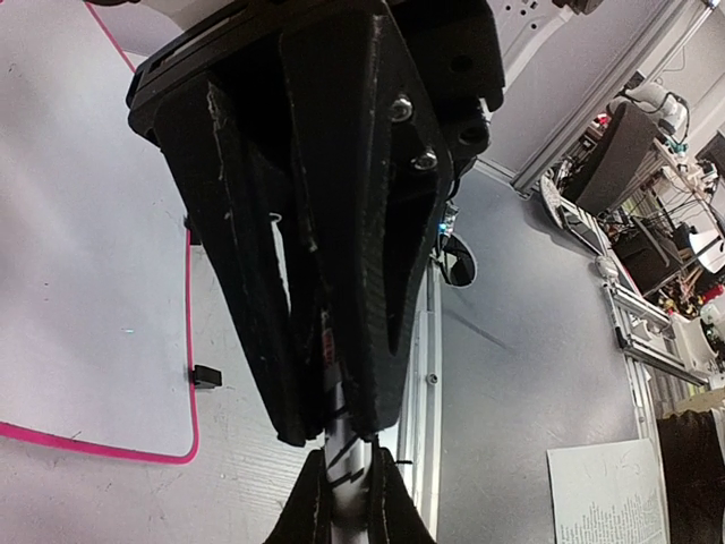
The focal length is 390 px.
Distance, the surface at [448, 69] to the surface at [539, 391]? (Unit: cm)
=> around 47.8 cm
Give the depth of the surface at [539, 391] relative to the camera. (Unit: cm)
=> around 45.1 cm
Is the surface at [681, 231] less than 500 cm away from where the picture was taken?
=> yes
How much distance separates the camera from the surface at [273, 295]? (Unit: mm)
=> around 77 mm
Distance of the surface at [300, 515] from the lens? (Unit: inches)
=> around 2.5 in
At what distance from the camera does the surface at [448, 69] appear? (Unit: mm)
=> around 89 mm
